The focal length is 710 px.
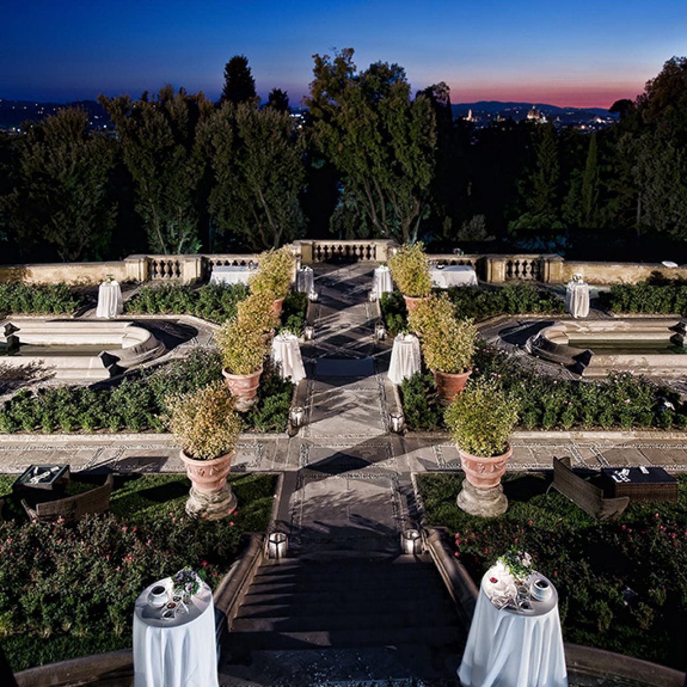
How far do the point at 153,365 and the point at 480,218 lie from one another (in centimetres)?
2672

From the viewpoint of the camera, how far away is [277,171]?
31.0m

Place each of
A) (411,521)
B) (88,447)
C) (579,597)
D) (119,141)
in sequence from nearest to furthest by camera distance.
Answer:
(579,597) → (411,521) → (88,447) → (119,141)

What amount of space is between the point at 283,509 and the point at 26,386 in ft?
26.6

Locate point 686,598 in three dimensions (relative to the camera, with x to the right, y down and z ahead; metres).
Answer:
(4.24, 3.15, 8.84)

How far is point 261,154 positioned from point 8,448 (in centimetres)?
2002

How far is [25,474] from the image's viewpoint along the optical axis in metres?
11.2

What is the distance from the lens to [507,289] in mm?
21578

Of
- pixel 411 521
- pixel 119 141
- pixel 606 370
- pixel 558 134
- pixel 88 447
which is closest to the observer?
pixel 411 521

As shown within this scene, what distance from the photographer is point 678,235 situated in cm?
3575

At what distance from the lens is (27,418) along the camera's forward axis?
14.0 metres

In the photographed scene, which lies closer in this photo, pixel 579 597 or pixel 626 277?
pixel 579 597

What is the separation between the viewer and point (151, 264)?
80.8ft

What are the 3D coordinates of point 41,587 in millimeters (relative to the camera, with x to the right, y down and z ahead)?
(-3731, 3021, 8836)

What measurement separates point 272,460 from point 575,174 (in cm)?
3638

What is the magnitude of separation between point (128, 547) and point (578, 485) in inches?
260

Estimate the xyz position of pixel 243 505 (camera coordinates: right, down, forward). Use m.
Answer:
(-1.61, 2.61, 11.52)

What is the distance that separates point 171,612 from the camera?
276 inches

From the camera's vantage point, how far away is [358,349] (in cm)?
1869

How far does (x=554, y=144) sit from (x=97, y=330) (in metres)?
33.6

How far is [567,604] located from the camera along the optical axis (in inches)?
336

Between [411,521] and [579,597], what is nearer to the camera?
[579,597]

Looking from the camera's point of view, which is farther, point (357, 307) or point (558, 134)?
point (558, 134)
